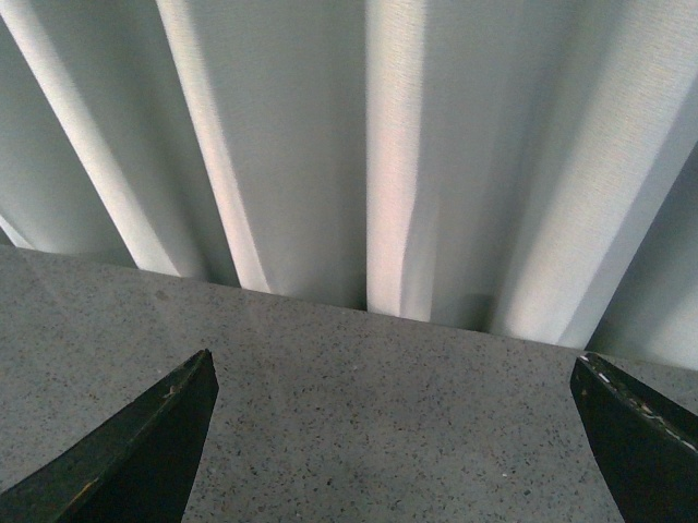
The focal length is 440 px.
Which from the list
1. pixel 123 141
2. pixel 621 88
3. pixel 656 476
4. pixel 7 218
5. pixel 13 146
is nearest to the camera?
pixel 656 476

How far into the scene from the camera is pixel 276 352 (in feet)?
1.204

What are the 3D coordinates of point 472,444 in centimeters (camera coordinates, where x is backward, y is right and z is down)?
(-30.3, 8.6, 12.4)

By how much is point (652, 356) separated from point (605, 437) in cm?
34.4

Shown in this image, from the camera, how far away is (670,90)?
20.4cm

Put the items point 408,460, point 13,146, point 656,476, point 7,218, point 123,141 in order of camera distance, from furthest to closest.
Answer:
point 7,218, point 13,146, point 123,141, point 408,460, point 656,476

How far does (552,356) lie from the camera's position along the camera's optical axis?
0.354m

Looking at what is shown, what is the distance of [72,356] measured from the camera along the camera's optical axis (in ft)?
1.206

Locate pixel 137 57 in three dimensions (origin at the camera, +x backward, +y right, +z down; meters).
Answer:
(-0.312, -0.154, -0.153)

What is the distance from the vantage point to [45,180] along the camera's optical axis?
1.315 ft

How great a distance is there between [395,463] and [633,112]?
0.253 metres

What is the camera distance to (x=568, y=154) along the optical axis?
275 mm

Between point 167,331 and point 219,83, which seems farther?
point 167,331

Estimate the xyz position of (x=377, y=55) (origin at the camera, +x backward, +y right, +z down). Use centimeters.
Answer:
(-23.9, 1.6, -11.7)

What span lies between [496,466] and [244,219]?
25.6 cm

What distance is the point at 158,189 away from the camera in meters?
0.375

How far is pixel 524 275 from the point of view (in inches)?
13.88

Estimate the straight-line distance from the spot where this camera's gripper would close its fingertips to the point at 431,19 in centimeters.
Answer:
18.0

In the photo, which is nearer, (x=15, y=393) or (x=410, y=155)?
(x=410, y=155)

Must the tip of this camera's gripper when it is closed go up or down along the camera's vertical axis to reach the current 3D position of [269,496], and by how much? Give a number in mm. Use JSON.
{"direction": "down", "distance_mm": 128}

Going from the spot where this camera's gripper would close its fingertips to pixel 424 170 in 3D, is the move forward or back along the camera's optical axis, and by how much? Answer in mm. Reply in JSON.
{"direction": "forward", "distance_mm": 176}

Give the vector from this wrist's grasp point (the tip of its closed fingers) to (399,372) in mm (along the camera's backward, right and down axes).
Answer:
(-248, 32, 62)

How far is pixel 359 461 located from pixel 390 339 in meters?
0.109

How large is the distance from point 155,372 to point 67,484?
0.323 meters

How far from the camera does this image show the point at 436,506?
27.4 centimetres

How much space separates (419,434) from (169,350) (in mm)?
220

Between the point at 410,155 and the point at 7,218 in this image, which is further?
the point at 7,218
